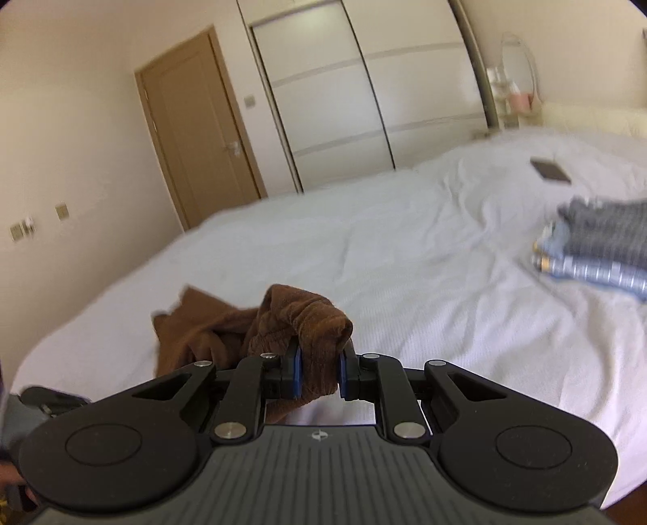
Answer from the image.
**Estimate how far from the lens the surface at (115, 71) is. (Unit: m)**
Somewhere near 1.690 m.

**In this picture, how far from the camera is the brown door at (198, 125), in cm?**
218.4 cm from the camera.

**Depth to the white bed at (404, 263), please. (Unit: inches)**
The camera is 19.1 in from the white bed at (404, 263).

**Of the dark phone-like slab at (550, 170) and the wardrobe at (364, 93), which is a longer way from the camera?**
The more distant is the wardrobe.

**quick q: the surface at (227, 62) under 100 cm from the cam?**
no

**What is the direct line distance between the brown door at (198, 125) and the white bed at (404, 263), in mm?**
Straight line: 2442 mm.

